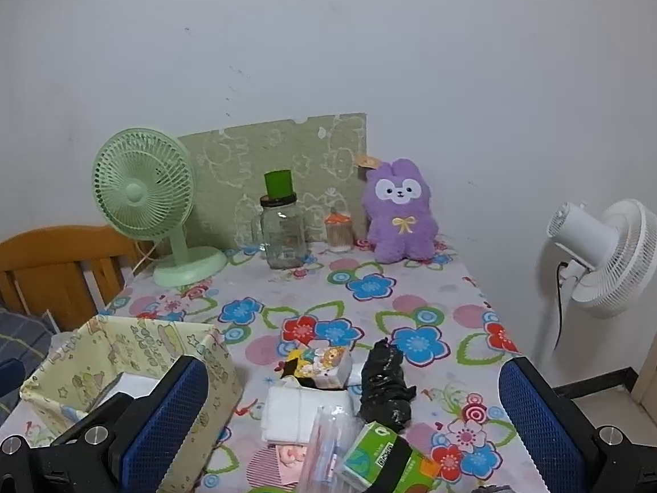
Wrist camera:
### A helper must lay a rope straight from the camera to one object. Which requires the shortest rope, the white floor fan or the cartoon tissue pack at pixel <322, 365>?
the cartoon tissue pack

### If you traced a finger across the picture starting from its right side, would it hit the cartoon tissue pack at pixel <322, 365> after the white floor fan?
yes

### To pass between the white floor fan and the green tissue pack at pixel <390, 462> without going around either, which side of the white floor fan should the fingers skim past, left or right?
left

